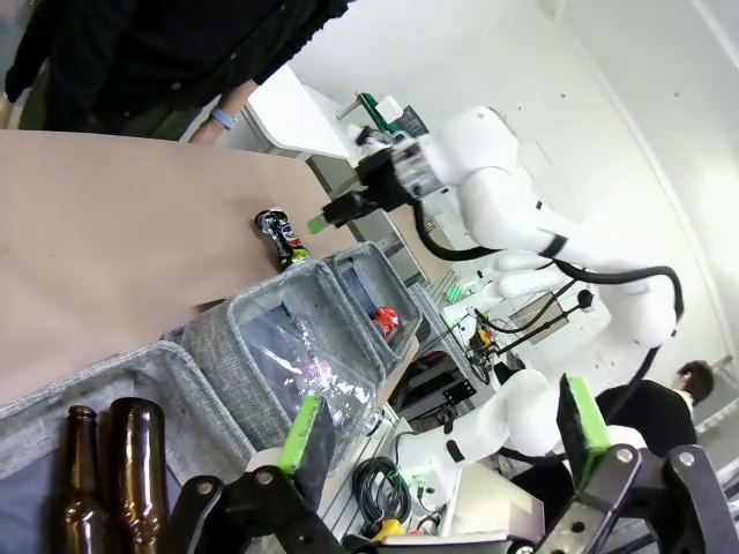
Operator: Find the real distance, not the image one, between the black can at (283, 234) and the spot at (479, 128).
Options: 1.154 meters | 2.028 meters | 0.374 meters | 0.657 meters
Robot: 0.374 meters
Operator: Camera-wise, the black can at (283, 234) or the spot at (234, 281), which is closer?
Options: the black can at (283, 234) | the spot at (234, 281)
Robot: the spot at (234, 281)
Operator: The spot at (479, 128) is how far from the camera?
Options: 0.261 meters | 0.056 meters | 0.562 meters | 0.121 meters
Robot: 0.562 meters
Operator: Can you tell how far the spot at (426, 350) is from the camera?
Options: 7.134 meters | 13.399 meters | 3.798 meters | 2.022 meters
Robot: 2.022 meters
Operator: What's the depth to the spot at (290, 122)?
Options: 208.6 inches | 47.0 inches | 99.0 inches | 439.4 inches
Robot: 47.0 inches
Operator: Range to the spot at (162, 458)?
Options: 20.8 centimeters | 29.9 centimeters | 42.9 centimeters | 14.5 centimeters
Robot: 29.9 centimeters
